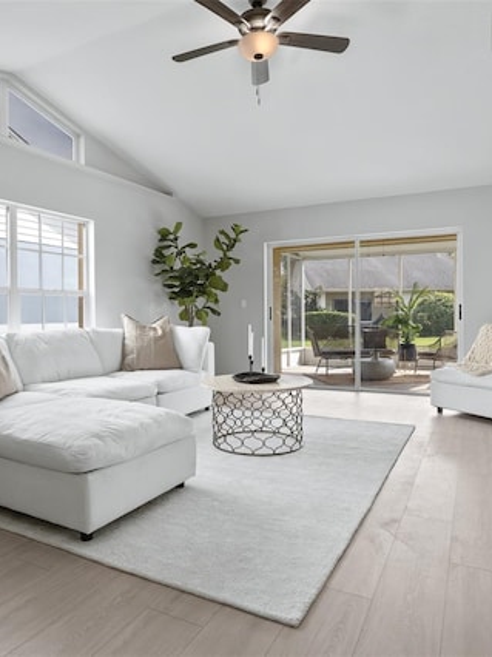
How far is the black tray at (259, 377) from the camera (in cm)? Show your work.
Edges: (232, 377), (279, 377)
Actual size ≈ 34.7 cm
Size in the image = 279 − 232 = 47 px
Focal length ≈ 500 px
Depth = focal length × actual size / size in the image = 500 × 34.7 / 47 = 369.1 cm
